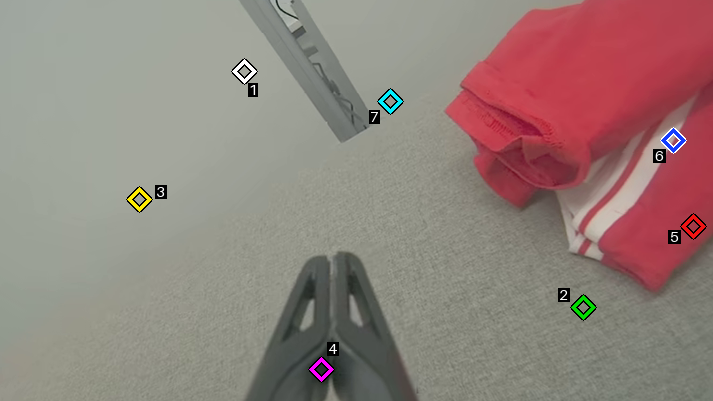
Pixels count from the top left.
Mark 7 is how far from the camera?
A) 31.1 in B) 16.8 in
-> A) 31.1 in
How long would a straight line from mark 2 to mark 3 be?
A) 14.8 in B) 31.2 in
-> B) 31.2 in
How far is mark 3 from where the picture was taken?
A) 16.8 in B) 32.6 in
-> B) 32.6 in
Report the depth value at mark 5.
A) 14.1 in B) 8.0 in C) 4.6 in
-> B) 8.0 in
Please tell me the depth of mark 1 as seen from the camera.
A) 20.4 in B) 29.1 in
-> B) 29.1 in
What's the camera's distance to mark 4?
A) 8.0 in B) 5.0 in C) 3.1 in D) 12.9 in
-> C) 3.1 in
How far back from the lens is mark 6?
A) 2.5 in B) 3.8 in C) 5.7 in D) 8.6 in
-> D) 8.6 in
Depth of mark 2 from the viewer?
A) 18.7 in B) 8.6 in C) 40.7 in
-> B) 8.6 in
